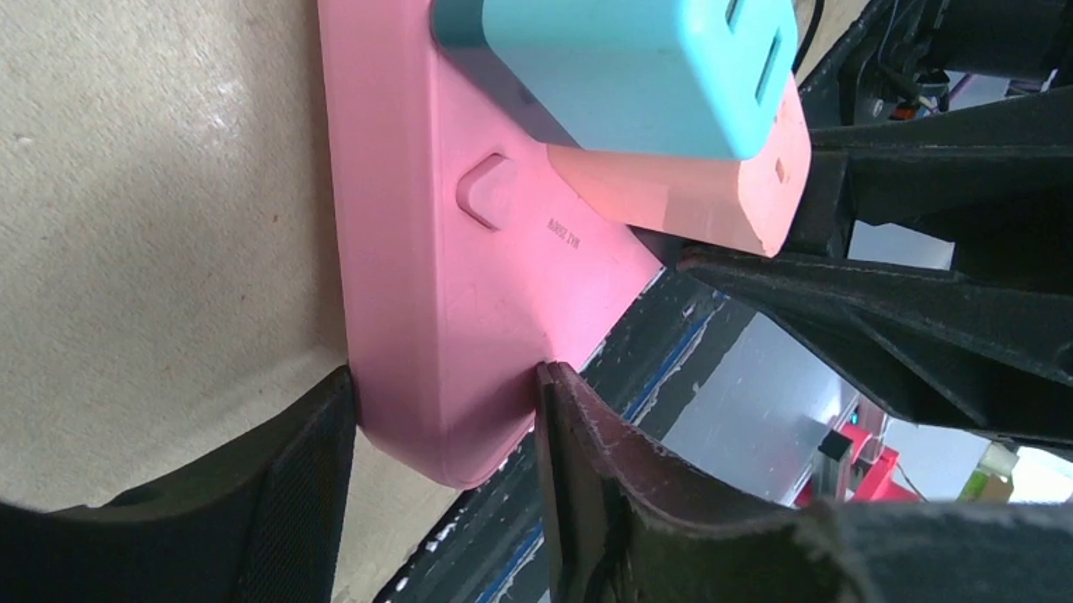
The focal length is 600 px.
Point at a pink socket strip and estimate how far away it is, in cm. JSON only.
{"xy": [716, 202], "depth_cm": 11.4}
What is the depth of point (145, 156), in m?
0.112
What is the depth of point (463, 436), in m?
0.131
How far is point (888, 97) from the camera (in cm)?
36.6
